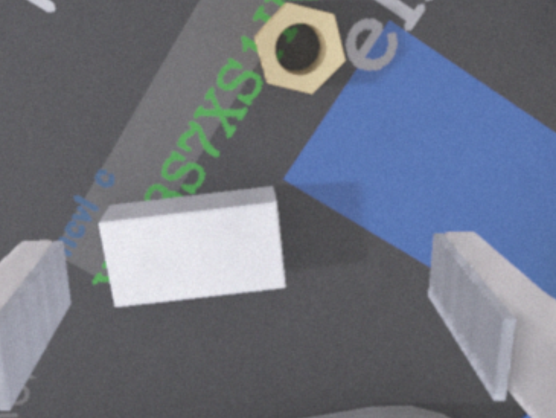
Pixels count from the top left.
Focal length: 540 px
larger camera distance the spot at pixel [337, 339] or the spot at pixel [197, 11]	The spot at pixel [337, 339].
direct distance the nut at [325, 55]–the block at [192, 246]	0.096 meters.
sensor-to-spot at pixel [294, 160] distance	0.246 meters.
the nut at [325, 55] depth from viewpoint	0.215 meters.
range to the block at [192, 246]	0.232 meters.
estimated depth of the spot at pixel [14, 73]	0.222 meters.
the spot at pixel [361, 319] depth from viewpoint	0.277 meters.
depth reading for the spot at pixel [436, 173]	0.253 meters.
